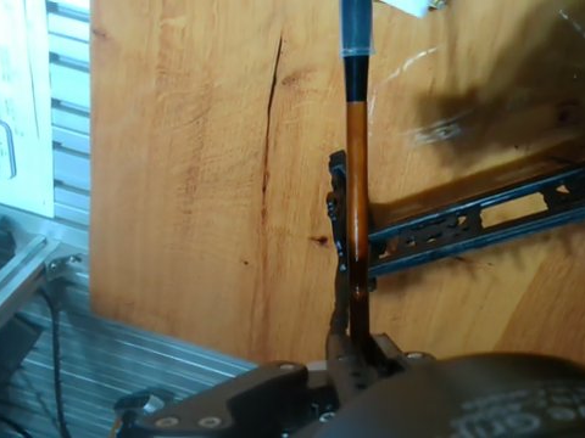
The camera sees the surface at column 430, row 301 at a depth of twenty-two inches.
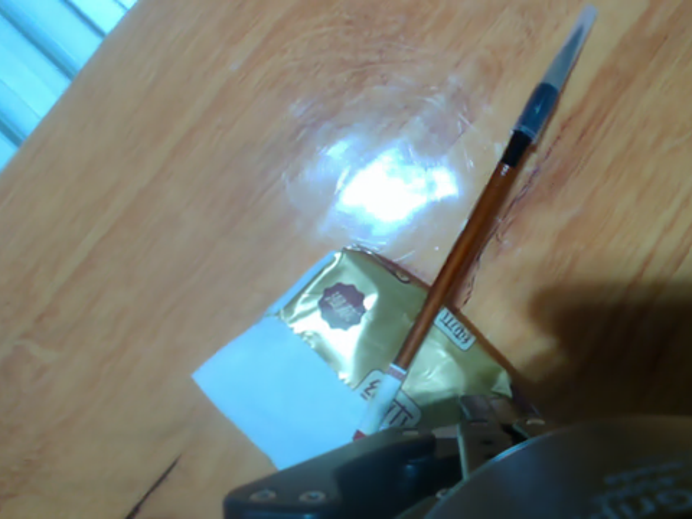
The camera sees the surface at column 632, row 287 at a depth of twelve inches.
